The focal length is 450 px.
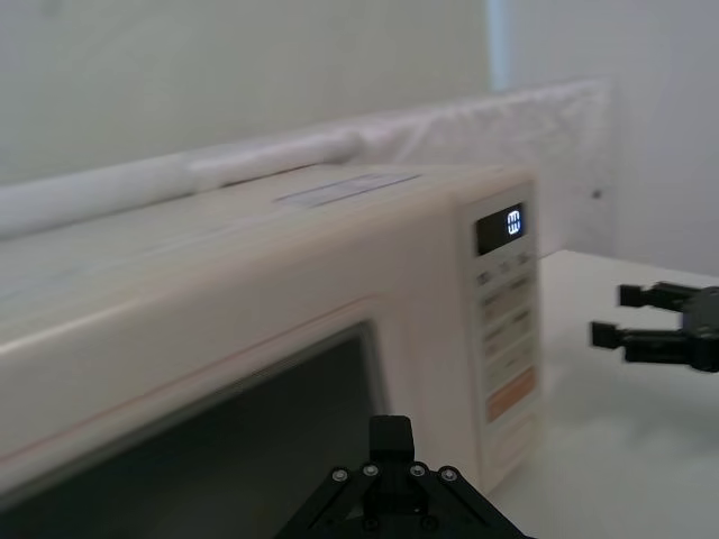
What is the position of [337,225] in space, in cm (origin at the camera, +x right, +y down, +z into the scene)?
(-1.3, -2.3, 23.3)

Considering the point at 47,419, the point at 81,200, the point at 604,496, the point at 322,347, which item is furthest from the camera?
the point at 81,200

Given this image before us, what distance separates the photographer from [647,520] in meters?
0.314

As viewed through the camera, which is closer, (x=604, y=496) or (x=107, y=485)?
(x=107, y=485)

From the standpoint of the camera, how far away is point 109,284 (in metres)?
0.184

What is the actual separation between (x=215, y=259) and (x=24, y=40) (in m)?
0.428

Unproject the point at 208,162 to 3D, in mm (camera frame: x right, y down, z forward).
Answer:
(-157, -110, 452)

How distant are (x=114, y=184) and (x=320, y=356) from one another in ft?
0.983

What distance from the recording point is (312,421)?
237mm

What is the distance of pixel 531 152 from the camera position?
0.729m

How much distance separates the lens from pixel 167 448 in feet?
0.632

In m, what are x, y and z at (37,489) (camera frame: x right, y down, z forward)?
(-0.121, 0.081, 0.164)

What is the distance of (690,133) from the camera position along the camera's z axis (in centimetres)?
72.7

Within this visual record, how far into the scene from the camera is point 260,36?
0.580m

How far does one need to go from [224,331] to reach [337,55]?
1.899 feet

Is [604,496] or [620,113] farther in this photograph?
[620,113]

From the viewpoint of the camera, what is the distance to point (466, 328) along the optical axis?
0.941 feet

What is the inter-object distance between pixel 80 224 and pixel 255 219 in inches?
8.91

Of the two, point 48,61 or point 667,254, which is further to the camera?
point 667,254

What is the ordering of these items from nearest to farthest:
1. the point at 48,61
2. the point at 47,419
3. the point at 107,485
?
1. the point at 47,419
2. the point at 107,485
3. the point at 48,61

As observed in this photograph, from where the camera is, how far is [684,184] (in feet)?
2.482

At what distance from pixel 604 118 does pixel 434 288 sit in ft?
2.385

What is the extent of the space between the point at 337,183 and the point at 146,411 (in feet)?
0.725
